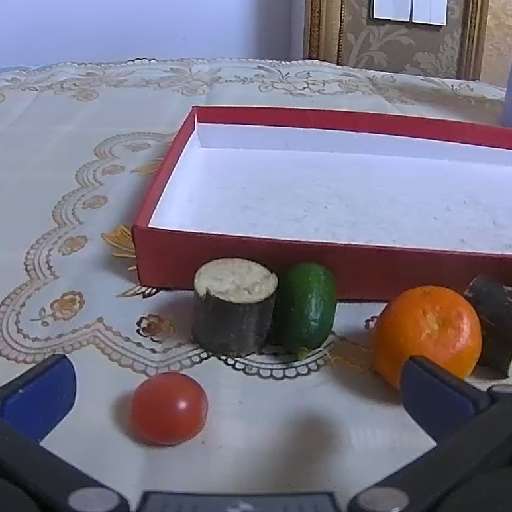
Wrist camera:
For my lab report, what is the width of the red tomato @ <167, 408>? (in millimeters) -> 28 mm
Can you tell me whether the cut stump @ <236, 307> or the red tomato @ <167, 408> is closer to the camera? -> the red tomato
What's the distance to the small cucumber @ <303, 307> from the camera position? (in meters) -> 0.198 m
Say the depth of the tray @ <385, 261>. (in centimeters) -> 21.3 cm
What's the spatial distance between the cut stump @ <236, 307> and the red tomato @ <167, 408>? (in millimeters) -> 48 mm
